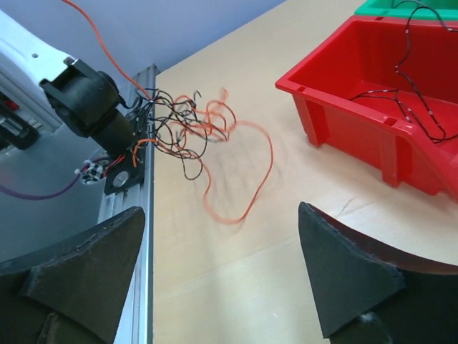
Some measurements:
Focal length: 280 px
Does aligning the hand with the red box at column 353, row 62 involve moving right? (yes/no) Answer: yes
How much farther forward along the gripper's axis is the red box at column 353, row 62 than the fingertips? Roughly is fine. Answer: 8in
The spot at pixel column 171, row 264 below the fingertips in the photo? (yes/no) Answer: yes
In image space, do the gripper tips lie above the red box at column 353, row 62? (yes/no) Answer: no
